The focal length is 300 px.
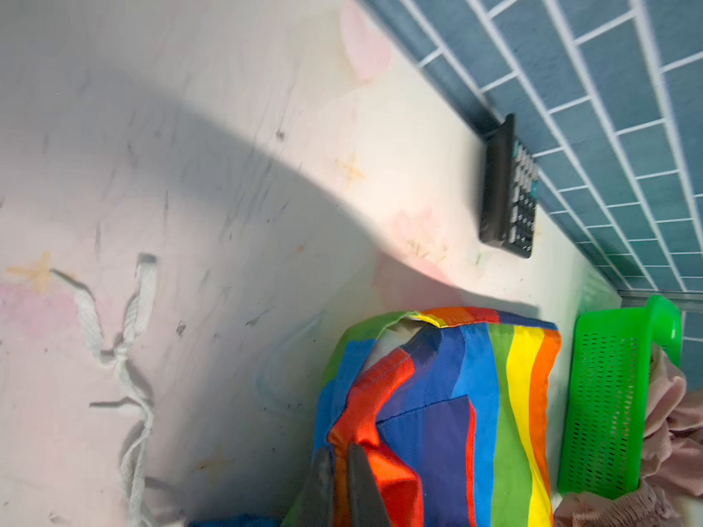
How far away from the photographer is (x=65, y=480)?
5.27 inches

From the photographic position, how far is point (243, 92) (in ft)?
0.635

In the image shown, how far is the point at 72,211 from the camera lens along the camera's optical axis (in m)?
0.141

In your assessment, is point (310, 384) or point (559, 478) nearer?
point (310, 384)

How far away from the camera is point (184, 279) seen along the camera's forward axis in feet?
0.557

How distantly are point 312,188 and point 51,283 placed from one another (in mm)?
157

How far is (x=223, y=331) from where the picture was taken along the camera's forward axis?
0.183 metres

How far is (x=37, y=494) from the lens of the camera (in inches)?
5.02

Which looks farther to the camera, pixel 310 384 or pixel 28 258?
pixel 310 384

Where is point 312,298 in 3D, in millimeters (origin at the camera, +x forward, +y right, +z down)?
(223, -30, 26)

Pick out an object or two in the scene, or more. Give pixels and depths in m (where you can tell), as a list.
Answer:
- white drawstring (121,358): 0.150 m
- black calculator (509,191): 0.331 m
- green mesh basket (607,401)

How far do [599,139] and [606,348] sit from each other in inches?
12.89

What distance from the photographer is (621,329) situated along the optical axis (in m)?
0.480

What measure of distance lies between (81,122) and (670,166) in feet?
1.719

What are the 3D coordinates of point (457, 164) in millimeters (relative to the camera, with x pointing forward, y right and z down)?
(334, 114, -99)

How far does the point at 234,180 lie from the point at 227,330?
9.0 centimetres

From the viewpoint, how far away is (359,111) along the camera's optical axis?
9.96 inches

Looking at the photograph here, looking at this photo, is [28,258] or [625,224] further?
[625,224]
